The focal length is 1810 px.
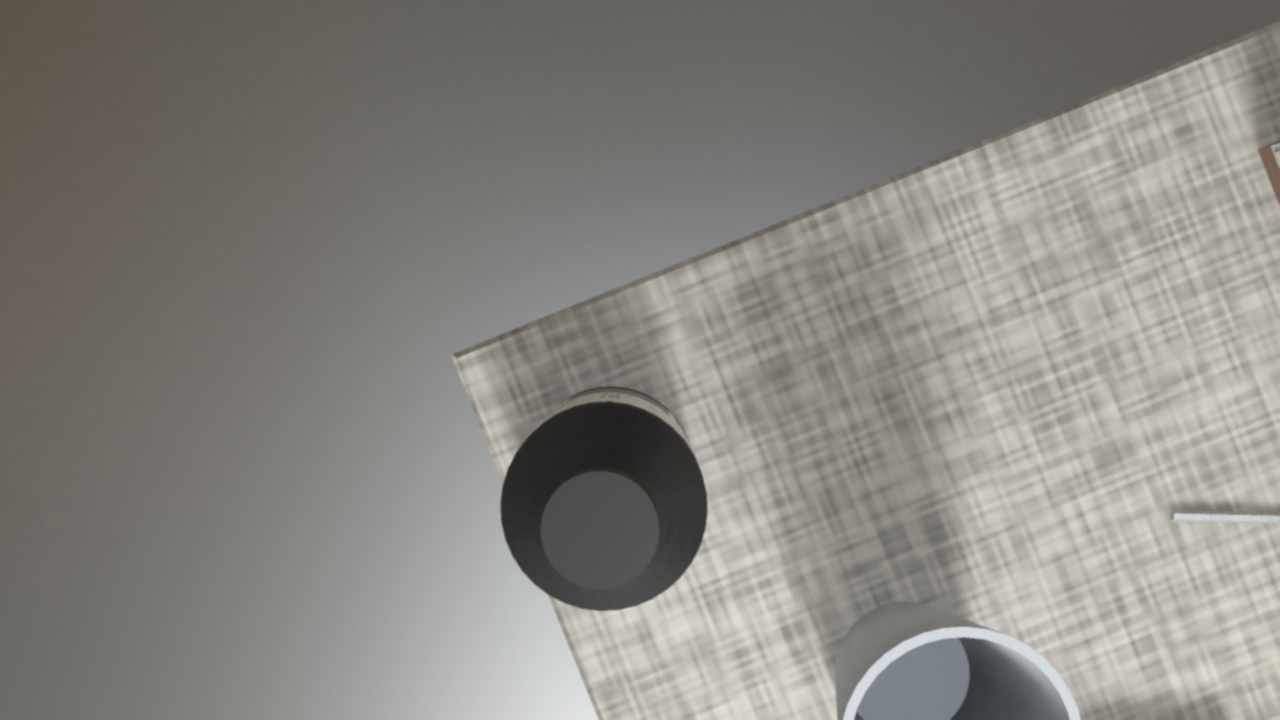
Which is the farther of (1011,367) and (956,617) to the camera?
(1011,367)

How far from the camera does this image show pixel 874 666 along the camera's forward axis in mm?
522

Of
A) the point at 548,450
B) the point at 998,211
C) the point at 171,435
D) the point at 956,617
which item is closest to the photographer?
the point at 548,450

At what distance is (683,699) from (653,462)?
0.555 feet

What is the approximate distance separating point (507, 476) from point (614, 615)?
0.14 metres

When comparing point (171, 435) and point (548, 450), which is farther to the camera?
point (171, 435)

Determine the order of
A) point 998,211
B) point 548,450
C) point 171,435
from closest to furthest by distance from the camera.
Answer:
point 548,450 < point 998,211 < point 171,435

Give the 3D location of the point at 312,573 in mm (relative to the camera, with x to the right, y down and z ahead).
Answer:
(-242, 158, 1340)

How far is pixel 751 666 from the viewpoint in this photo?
633mm

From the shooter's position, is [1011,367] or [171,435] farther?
[171,435]

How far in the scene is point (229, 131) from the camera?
4.367 feet

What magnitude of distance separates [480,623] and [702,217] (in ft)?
1.12

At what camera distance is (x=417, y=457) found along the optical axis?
4.389 ft

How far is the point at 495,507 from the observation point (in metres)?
1.34

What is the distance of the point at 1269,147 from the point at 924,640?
223mm

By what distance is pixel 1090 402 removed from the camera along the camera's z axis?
2.069ft

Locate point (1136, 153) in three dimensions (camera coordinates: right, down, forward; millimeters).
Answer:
(172, -72, 628)

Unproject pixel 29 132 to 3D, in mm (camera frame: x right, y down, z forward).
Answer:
(-448, -167, 1331)

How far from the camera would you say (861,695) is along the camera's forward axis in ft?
1.71

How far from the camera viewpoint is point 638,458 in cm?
48.8

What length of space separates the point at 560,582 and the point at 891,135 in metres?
0.89

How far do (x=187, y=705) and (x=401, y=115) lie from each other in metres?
0.46

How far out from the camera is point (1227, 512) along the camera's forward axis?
2.064 feet
